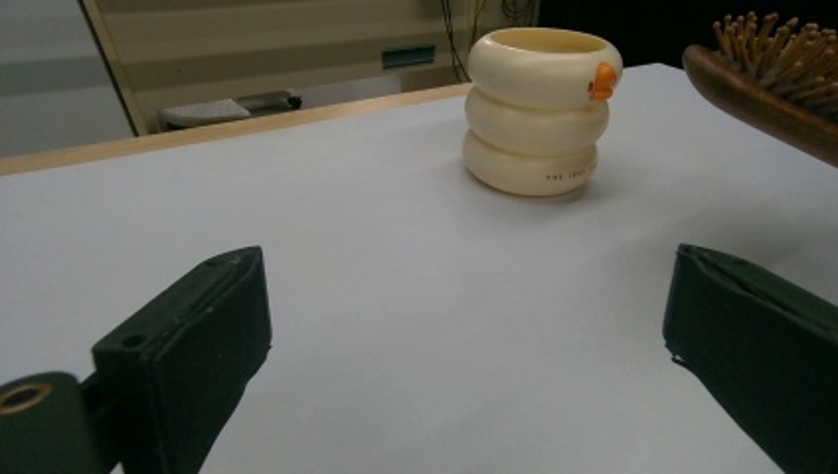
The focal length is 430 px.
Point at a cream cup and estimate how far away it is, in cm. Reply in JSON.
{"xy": [542, 115], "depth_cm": 27.6}
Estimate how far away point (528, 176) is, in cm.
29.8
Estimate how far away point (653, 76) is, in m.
0.572
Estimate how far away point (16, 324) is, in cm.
21.2
